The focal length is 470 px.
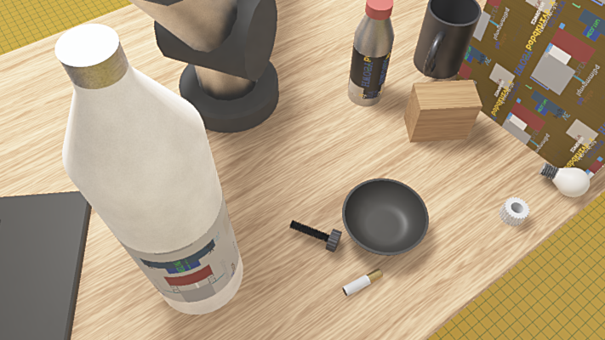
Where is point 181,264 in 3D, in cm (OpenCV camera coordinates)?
(-9.4, 7.4, 36.8)

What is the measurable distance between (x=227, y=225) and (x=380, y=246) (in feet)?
0.622

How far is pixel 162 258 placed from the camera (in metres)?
0.353

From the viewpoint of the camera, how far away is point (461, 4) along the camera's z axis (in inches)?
24.51

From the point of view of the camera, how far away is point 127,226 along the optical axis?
0.309 m

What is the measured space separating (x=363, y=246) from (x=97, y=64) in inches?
12.90

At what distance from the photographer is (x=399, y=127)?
0.606 metres

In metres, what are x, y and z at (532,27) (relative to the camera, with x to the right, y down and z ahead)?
(0.245, -0.152, 0.497)

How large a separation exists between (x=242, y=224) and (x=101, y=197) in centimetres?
25.8

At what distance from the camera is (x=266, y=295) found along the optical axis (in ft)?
1.589

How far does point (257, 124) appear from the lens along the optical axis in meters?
0.600

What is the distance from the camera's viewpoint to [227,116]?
57.2cm

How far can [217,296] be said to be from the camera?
451 mm

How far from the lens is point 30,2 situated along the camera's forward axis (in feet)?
5.976

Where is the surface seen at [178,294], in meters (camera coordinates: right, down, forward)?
(-0.111, 0.112, 0.422)
